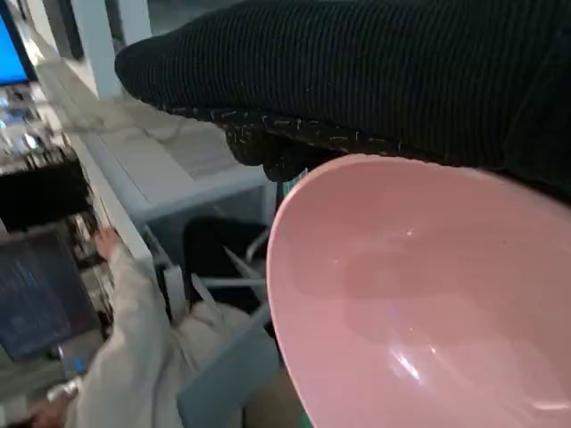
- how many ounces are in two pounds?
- 32 ounces
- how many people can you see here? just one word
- one
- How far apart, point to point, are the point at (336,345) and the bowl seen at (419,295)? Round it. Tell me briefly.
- About 4 centimetres apart.
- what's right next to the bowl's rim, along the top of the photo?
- a black ribbed fabric-looking thing
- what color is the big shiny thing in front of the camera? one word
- pink
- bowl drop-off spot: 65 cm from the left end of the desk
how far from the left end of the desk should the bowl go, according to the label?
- 65 cm
